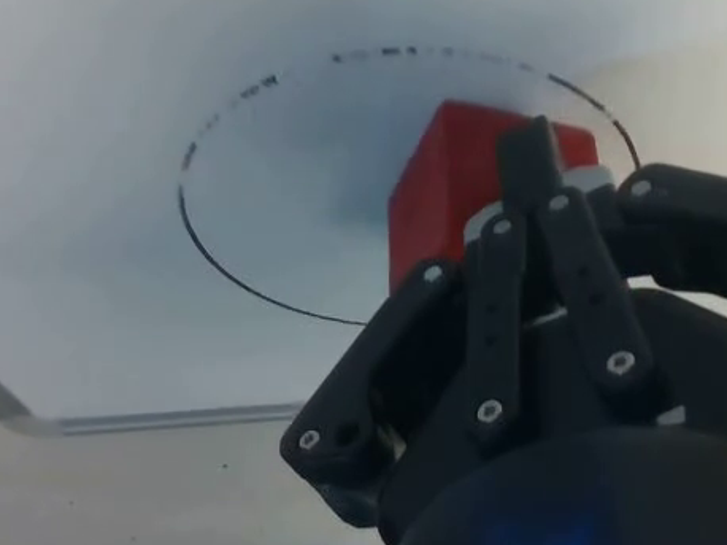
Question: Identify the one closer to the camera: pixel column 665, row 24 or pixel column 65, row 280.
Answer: pixel column 665, row 24

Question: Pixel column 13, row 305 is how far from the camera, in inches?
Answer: about 15.7 inches

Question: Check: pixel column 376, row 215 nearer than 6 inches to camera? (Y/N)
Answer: N

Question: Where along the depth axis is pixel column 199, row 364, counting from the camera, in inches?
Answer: about 17.1 inches

